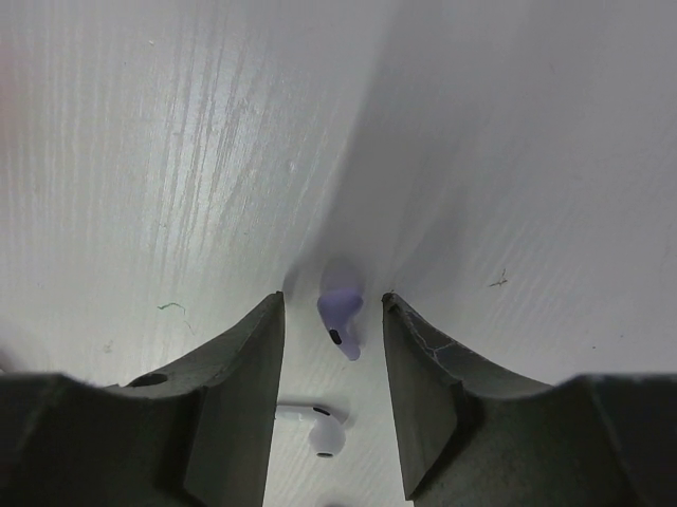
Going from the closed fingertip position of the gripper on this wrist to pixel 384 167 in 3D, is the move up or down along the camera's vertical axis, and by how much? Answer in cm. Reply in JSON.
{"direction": "up", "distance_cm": 4.5}

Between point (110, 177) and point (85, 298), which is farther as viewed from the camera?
point (85, 298)

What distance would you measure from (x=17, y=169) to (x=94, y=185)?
0.089 feet

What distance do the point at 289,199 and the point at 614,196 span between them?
4.16 inches

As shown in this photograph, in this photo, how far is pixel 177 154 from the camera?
0.14 metres

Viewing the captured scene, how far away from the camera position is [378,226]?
0.464 feet

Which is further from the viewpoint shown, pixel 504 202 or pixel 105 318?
pixel 105 318

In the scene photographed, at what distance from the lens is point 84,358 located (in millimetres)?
176

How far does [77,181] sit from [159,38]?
58 millimetres

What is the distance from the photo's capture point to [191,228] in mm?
147

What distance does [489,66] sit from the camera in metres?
0.12

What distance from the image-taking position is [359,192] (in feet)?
0.45

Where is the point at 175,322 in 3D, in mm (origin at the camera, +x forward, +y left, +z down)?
(165, 65, 27)

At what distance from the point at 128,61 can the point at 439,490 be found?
0.14m

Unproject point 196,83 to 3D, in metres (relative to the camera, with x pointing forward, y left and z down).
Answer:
(0.126, 0.044, -0.052)

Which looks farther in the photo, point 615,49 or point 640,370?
point 640,370

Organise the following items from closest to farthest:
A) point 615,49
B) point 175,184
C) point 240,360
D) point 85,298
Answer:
1. point 240,360
2. point 615,49
3. point 175,184
4. point 85,298

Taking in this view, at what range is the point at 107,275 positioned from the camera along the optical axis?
157 millimetres

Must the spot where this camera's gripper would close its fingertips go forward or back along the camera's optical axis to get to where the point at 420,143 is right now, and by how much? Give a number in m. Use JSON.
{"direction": "back", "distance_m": 0.021}

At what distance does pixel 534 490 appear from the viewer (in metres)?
0.04

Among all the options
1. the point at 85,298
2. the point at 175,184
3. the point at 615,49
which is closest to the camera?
the point at 615,49

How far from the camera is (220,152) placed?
13.4 cm

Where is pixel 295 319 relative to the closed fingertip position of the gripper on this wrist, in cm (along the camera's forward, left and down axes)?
(1.1, 1.5, 0.8)

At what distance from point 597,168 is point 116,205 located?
16.1 cm

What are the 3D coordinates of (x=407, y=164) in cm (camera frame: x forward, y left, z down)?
(13.2, -2.2, -2.9)

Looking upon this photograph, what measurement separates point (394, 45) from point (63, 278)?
0.483 ft

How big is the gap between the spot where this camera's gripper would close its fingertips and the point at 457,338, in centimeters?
5.1
